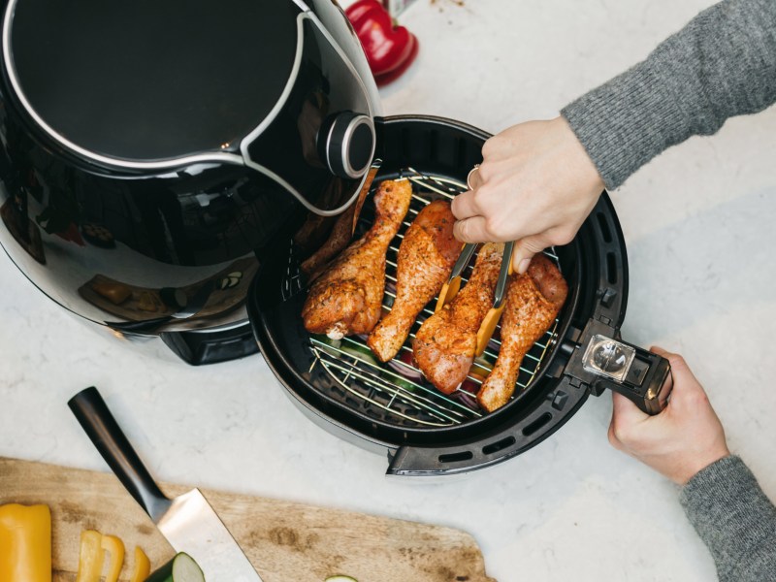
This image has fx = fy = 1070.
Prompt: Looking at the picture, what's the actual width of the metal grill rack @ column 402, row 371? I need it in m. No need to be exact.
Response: About 0.17 metres across.

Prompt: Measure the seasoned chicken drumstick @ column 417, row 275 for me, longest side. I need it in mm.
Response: Roughly 118 millimetres at its longest.

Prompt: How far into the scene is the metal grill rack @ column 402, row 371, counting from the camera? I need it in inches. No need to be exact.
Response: Approximately 29 inches.

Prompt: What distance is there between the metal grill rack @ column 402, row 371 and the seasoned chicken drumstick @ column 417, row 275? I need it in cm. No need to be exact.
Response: Somewhere around 7 centimetres.

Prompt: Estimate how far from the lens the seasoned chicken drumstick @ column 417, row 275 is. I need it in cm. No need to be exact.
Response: About 73 centimetres from the camera.

